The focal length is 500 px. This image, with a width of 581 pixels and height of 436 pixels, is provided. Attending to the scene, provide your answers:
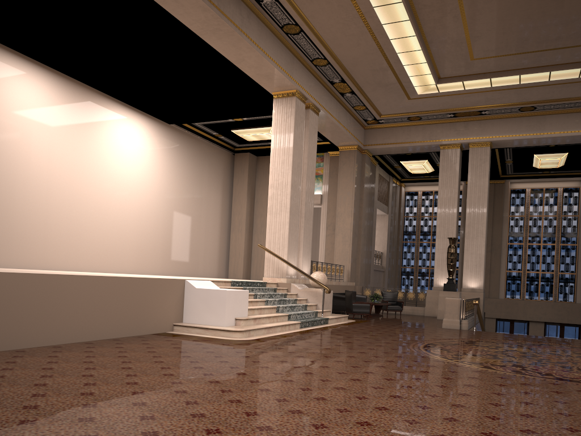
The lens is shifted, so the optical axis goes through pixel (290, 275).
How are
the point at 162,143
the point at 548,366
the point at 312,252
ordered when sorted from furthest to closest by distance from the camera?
the point at 312,252 → the point at 162,143 → the point at 548,366

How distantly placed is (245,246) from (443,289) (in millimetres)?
8487

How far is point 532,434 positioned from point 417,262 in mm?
22857

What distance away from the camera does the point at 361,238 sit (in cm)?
1973

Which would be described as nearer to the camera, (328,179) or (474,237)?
(474,237)

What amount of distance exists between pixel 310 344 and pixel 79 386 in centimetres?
440

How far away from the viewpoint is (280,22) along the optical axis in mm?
12050

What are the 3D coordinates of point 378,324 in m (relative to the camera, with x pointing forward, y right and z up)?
(13.31, 2.33, -1.30)

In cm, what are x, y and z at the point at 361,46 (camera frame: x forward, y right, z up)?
(1322, 187, 604)

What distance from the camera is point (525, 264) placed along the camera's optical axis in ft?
78.5

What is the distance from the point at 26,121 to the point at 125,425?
11.9 m

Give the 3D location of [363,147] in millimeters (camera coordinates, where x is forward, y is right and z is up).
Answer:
(19594, 2858, 4996)

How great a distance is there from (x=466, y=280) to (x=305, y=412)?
1536cm

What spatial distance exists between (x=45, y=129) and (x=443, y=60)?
11028mm

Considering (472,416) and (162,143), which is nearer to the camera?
(472,416)

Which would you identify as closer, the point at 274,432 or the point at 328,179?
the point at 274,432

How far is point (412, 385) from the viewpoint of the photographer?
5339mm

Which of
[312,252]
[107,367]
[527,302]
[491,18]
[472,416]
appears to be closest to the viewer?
[472,416]

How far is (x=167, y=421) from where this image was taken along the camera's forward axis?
358 cm

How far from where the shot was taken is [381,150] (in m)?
19.7

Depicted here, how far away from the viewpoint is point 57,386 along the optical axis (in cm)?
444

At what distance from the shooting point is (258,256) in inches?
851

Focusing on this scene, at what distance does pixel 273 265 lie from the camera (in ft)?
46.3
